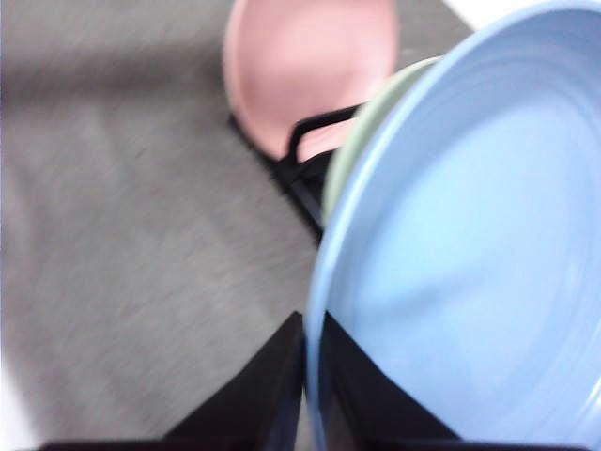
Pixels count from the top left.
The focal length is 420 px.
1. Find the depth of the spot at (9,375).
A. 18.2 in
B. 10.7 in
B
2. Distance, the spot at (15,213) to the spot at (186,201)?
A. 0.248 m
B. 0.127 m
B
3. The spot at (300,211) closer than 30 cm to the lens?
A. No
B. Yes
A
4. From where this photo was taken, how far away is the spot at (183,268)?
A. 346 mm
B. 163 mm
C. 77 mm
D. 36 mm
A
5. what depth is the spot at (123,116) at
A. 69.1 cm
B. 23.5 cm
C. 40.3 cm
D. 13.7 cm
C
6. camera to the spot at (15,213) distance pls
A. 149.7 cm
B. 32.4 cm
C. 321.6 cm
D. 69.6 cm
B
